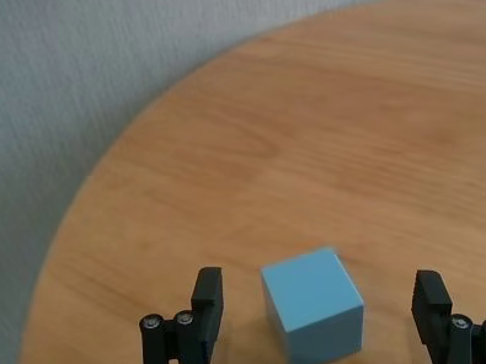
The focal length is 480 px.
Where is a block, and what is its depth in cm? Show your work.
Location: (314, 303)
Edge pixels: (296, 257), (335, 360)
Apparent span = sqrt((335 - 296)^2 + (360 - 257)^2) = 110 px
Real span: about 4.1 cm
Distance = focal length * real span / apparent span = 480 * 4.1 / 110 = 17.9 cm
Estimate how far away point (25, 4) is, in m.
0.316
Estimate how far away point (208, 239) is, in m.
0.240
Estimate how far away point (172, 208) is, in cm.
25.9
